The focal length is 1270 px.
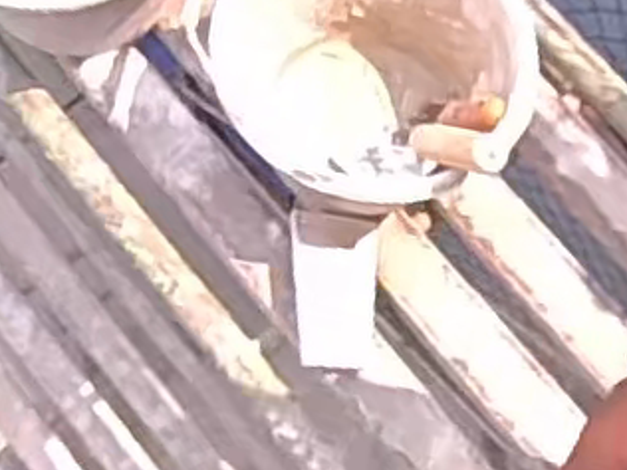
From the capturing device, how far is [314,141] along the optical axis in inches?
47.32

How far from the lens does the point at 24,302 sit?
2155 mm

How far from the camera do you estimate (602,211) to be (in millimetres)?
1265

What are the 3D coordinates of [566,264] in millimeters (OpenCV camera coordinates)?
(248, 29, 1250)

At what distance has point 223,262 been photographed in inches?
48.47

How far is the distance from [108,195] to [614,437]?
0.851m

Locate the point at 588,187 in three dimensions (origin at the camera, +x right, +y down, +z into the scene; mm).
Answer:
(273, -48, 1267)

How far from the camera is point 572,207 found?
4.149 feet

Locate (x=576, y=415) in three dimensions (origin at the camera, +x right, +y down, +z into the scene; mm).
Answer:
(243, 167, 1188)

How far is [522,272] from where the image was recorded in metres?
1.244

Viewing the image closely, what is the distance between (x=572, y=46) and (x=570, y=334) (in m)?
0.300

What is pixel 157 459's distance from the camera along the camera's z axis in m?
2.081

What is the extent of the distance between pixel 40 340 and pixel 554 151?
113.3cm

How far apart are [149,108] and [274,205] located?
167 mm

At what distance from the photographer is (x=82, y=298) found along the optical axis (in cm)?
216.8

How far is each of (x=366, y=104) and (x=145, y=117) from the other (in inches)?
8.72

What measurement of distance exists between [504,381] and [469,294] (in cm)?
8.9

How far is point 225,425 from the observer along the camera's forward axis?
2111mm
